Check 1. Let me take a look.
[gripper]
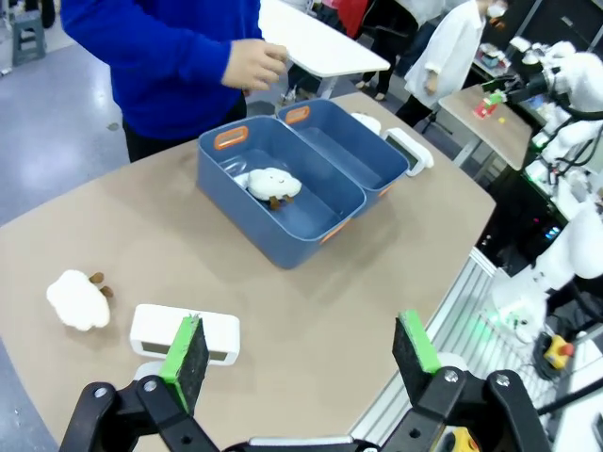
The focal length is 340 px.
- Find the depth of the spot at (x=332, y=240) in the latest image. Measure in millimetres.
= 642
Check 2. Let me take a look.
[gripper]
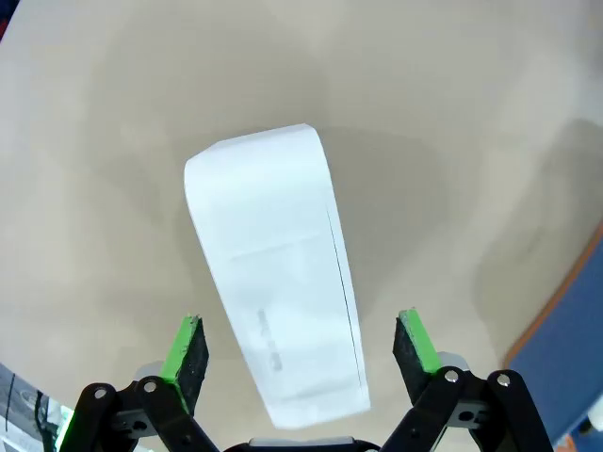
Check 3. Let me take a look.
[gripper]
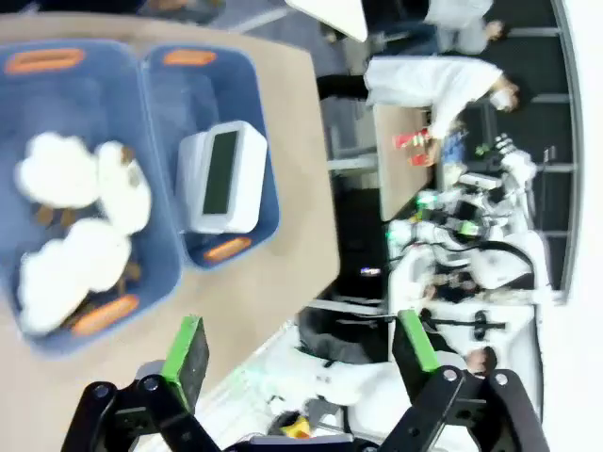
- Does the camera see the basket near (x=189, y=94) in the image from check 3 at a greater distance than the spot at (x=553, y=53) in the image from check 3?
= No.
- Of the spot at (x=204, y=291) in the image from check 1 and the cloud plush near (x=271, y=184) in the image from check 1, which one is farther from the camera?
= cloud plush near (x=271, y=184) in the image from check 1
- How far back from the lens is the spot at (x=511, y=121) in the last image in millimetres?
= 3443
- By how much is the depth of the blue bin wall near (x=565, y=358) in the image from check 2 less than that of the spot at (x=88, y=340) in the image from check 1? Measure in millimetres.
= 206
